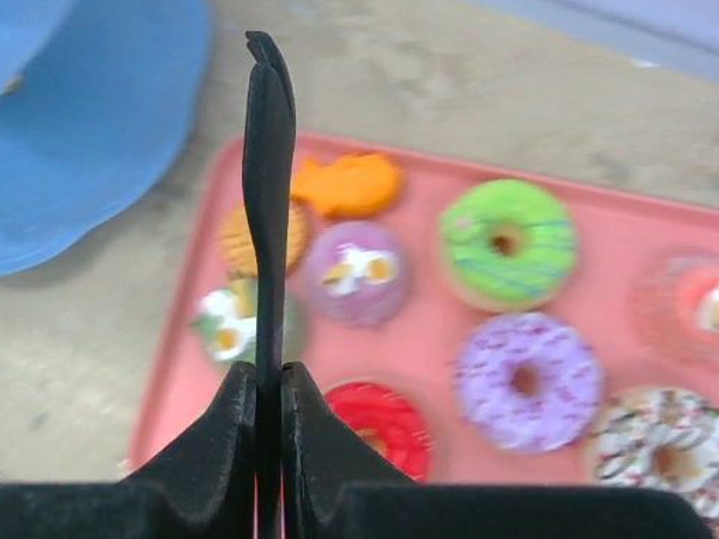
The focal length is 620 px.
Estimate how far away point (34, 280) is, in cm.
35.7
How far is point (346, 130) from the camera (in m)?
0.355
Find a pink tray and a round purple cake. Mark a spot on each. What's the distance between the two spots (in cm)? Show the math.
Pink tray: at (633, 225), depth ≈ 32.3 cm
Round purple cake: at (358, 272), depth ≈ 30.1 cm
Gap in the image plane ≈ 15.1 cm
Depth gap = 32.3 - 30.1 = 2.2 cm
Distance = sqrt(gap in the image plane^2 + depth gap^2) = sqrt(15.1^2 + 2.2^2) = 15.3 cm
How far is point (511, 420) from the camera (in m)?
0.282
